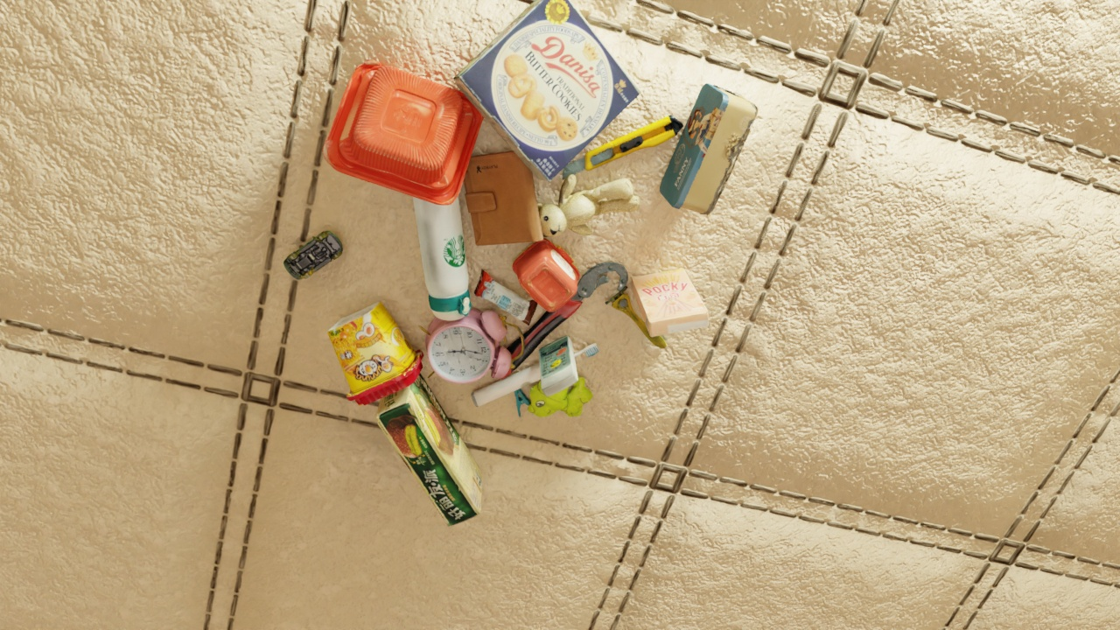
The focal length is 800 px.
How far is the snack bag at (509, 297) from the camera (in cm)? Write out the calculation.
Edge pixels: (478, 282), (534, 314)
Real size across the line of sight ≈ 9.9 cm
Apparent size = √((534 − 478)² + (314 − 282)²) = 64 px
Depth = focal length × real size ÷ apparent size = 800 × 9.9 ÷ 64 = 123.8 cm
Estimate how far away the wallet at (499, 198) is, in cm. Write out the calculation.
Edge pixels: (504, 151), (504, 244)
Real size across the line of sight ≈ 13.2 cm
Apparent size = 244 − 151 = 93 px
Depth = focal length × real size ÷ apparent size = 800 × 13.2 ÷ 93 = 113.5 cm
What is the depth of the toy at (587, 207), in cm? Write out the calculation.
Edge pixels: (538, 207), (639, 202)
Real size across the line of sight ≈ 14.7 cm
Apparent size = √((639 − 538)² + (207 − 202)²) = 101 px
Depth = focal length × real size ÷ apparent size = 800 × 14.7 ÷ 101 = 116.4 cm
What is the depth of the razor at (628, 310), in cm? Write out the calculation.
Edge pixels: (617, 295), (661, 348)
Real size across the line of sight ≈ 11.0 cm
Apparent size = √((661 − 617)² + (348 − 295)²) = 69 px
Depth = focal length × real size ÷ apparent size = 800 × 11.0 ÷ 69 = 127.5 cm
